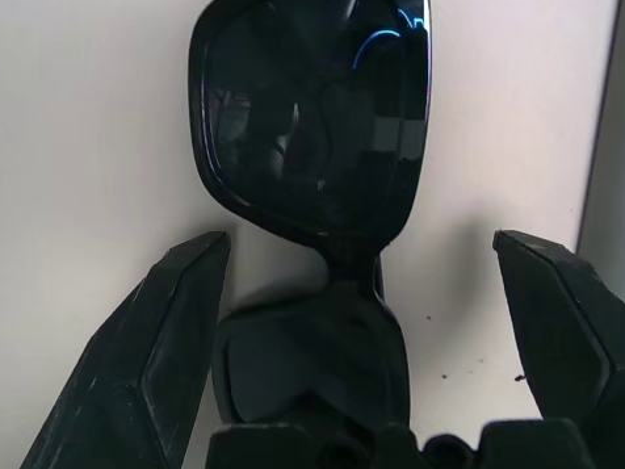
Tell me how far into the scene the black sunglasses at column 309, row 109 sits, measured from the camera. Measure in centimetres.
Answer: Roughly 10.7 centimetres.
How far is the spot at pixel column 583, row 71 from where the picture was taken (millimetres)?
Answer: 135 millimetres.
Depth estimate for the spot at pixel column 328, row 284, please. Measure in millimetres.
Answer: Estimated at 126 millimetres.
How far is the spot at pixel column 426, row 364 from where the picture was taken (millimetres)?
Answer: It's about 165 millimetres away.
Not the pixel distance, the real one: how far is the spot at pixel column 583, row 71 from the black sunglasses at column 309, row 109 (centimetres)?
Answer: They're about 8.1 centimetres apart.
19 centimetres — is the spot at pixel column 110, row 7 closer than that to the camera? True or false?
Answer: True.
